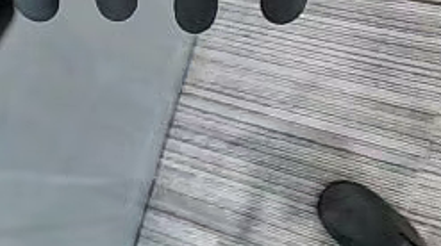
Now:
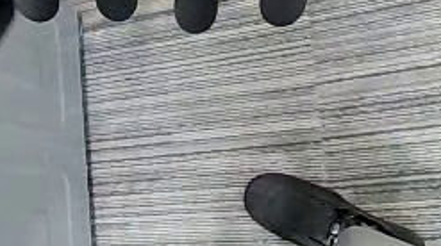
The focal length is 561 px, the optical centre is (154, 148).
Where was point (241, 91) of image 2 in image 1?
[357, 92]
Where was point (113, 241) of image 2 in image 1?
[172, 186]
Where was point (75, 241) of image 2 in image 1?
[144, 174]
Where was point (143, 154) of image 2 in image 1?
[233, 115]
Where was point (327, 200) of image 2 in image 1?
[401, 229]
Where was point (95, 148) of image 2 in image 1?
[187, 91]
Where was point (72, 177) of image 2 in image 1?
[162, 112]
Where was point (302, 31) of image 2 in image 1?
out of view
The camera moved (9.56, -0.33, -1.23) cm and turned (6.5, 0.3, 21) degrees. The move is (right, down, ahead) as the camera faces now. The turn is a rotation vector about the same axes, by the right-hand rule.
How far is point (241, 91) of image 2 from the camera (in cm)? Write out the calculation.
Same point in image 1: (357, 92)
Lens distortion: small
With the camera's turn undone = (357, 92) rotated by (-6.5, -0.3, -21) degrees = (330, 87)
Shift in x = 330 − 241 = 89 px
Pixels from centre = 330 − 154 = 176 px
Depth = (focal length × move right − pixels from centre × move ahead) ÷ shift = (561 × 9.56 − 176 × (-1.23)) ÷ 89 = (5363.16 − (-216.48)) ÷ 89 = 5579.64 ÷ 89 = 62.7 cm
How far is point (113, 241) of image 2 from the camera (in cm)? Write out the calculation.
Same point in image 1: (172, 186)
Lens distortion: small
With the camera's turn undone = (172, 186) rotated by (-6.5, -0.3, -21) degrees = (194, 241)
Shift in x = 194 − 113 = 81 px
Pixels from centre = 194 − 154 = 40 px
Depth = (focal length × move right − pixels from centre × move ahead) ÷ shift = (561 × 9.56 − 40 × (-1.23)) ÷ 81 = (5363.16 − (-49.2)) ÷ 81 = 5412.36 ÷ 81 = 66.8 cm
